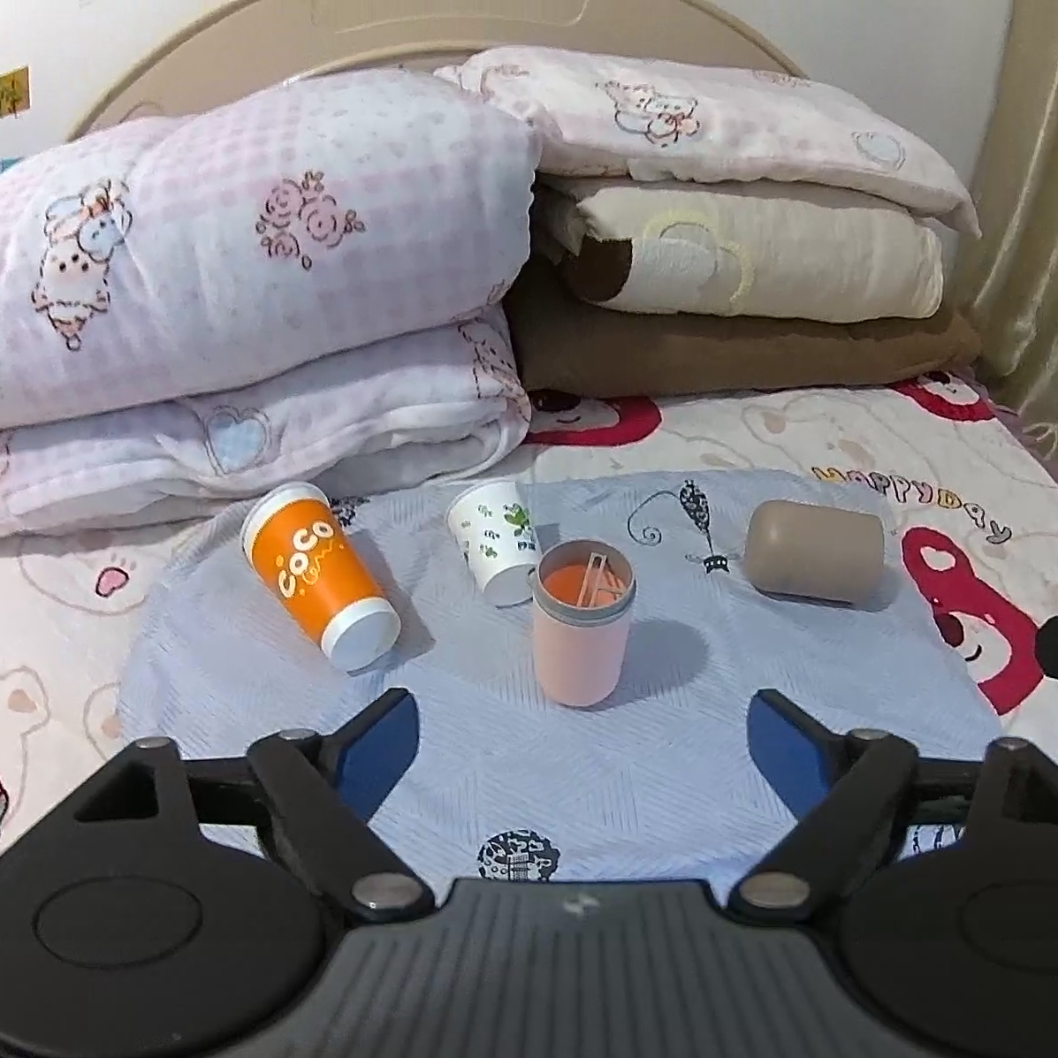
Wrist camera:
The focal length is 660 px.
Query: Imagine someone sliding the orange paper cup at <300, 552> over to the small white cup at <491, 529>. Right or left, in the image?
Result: right
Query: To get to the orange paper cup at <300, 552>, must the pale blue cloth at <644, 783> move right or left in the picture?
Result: left
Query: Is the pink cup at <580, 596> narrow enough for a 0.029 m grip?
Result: no
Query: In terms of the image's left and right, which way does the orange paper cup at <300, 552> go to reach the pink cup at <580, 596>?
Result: right
